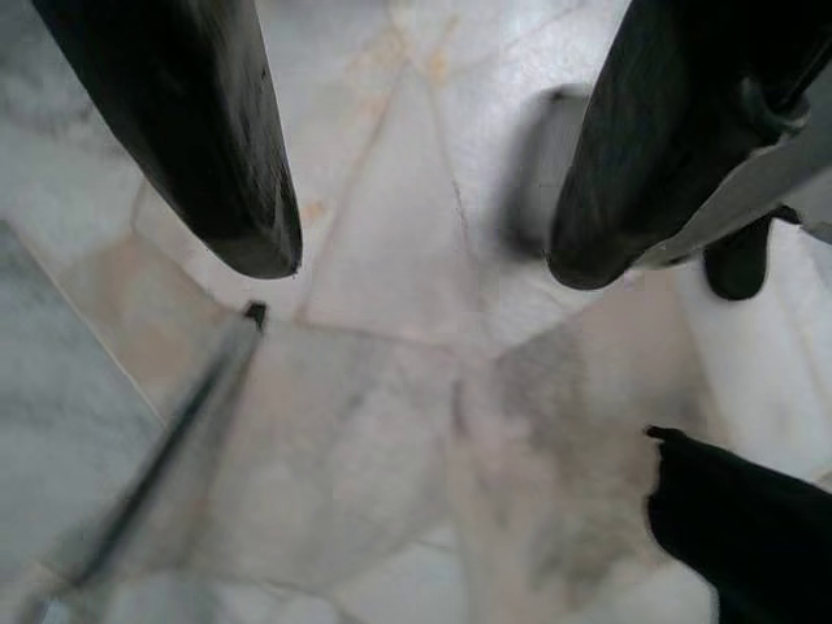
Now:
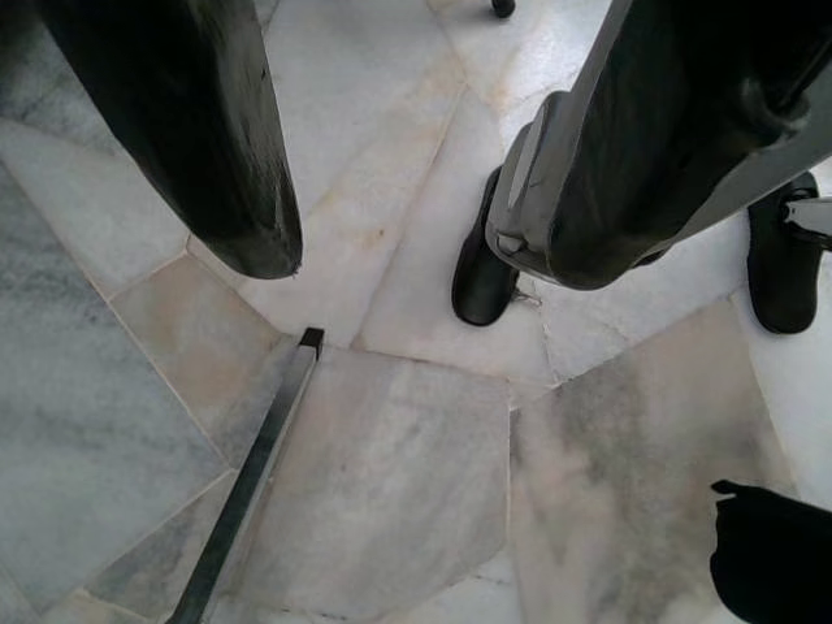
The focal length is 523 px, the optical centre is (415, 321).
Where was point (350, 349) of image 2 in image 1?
[293, 322]
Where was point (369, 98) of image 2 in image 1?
[307, 72]
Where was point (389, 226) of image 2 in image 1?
[329, 200]
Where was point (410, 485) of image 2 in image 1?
[354, 455]
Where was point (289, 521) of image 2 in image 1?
[237, 492]
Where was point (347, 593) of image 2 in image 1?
[295, 561]
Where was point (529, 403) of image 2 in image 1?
[471, 372]
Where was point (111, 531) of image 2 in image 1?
[63, 504]
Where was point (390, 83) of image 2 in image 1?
[328, 57]
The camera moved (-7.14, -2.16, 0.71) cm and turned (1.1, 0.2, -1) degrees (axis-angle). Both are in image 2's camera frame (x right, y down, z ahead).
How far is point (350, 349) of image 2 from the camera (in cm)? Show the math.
In image 1: (293, 322)
Lens distortion: small
With the camera's turn undone = (293, 322) rotated by (-1.1, -0.2, 1) degrees = (291, 330)
Disparity in x = 291 - 350 = -59 px
Pixels from centre = 291 - 415 = -124 px
Depth = (focal length * move right - pixels from centre * move ahead) / disparity = (523 * (-7.14) - (-124) * 0.71) / (-59) = (-3734.22 - (-88.04)) / (-59) = -3646.18 / (-59) = 61.8 cm
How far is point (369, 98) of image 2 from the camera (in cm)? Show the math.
In image 1: (307, 72)
Lens distortion: small
With the camera's turn undone = (307, 72) rotated by (-1.1, -0.2, 1) degrees = (310, 82)
Disparity in x = 310 - 369 = -59 px
Pixels from centre = 310 - 415 = -105 px
Depth = (focal length * move right - pixels from centre * move ahead) / disparity = (523 * (-7.14) - (-105) * 0.71) / (-59) = (-3734.22 - (-74.55)) / (-59) = -3659.67 / (-59) = 62.0 cm
